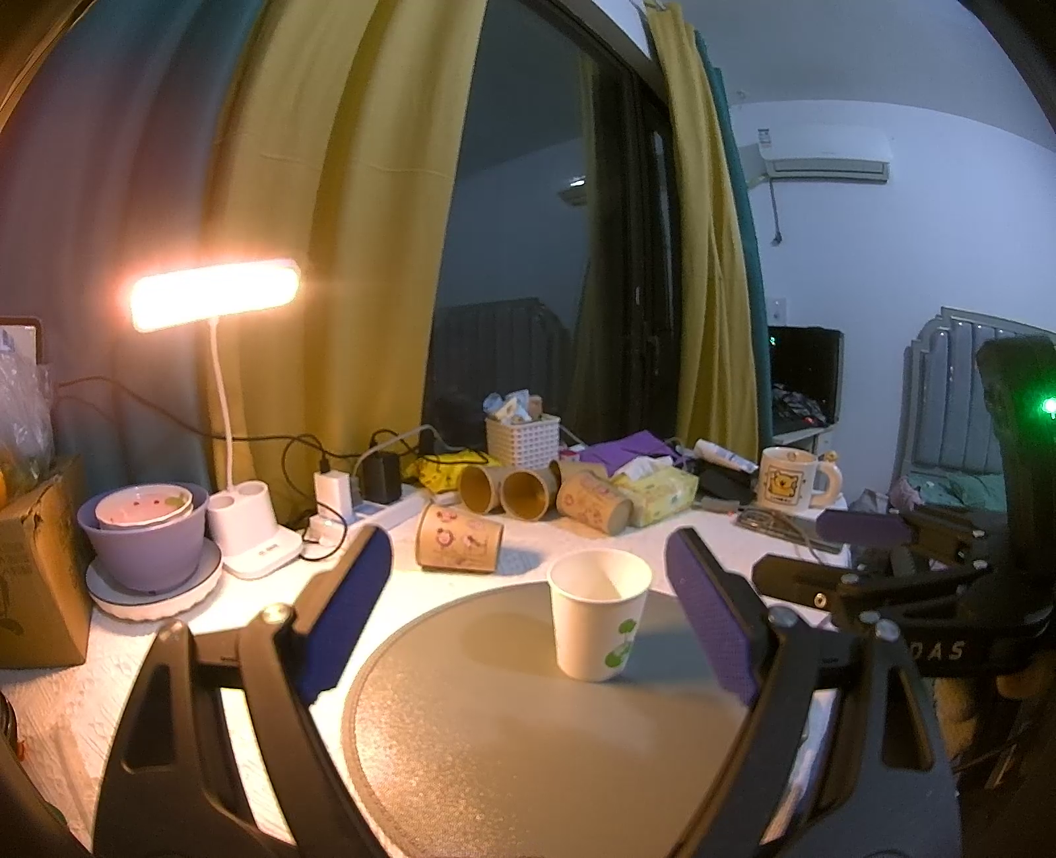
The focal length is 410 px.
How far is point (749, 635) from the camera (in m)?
0.070
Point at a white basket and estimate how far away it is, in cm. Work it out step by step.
Pixel: (522, 445)
Edge pixels: (487, 445), (559, 440)
Size in pixels = √((559 - 487)² + (445 - 440)²) = 72 px
Actual size ≈ 12.1 cm
Distance from the camera = focal length · actual size / size in pixels = 410 · 12.1 / 72 = 68.9 cm
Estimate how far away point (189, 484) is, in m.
0.335
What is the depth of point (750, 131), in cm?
161.4
